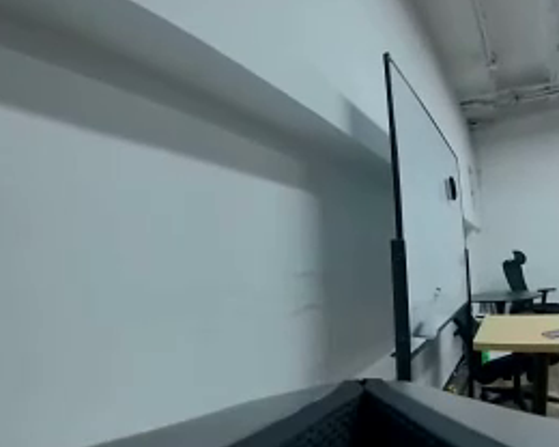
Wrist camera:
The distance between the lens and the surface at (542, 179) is 3710 millimeters.
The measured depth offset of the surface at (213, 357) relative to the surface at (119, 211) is 124 millimeters.
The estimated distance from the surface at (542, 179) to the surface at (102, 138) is 5207 millimeters.
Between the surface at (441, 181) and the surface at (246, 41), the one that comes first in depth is the surface at (246, 41).
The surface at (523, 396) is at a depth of 1732 millimeters.
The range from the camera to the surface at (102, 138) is 578 millimeters.
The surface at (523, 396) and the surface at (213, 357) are 2305 millimeters apart.
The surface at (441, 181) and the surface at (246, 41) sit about 1094 millimeters from each other.
